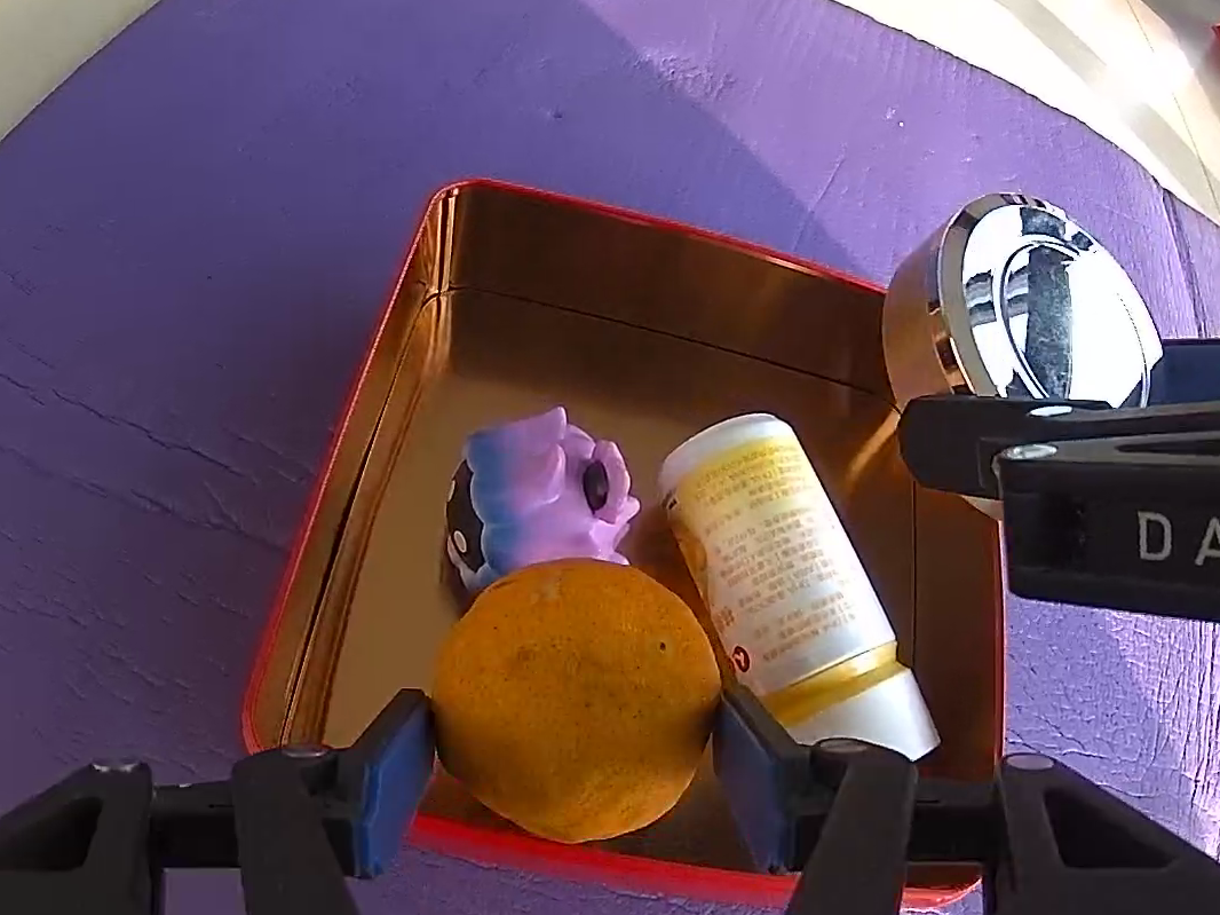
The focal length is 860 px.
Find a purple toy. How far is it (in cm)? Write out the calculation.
Pixel: (540, 490)
Opposite edges: (445, 512), (629, 478)
Size in the image = √((629 - 445)² + (512 - 478)²) = 187 px
Physical size ≈ 4.9 cm
Distance from the camera = focal length × physical size / size in the image = 860 × 4.9 / 187 = 22.5 cm
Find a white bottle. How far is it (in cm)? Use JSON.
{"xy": [776, 568], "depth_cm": 22.1}
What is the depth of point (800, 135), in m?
0.389
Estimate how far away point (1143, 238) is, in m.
0.412
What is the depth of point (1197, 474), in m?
0.077
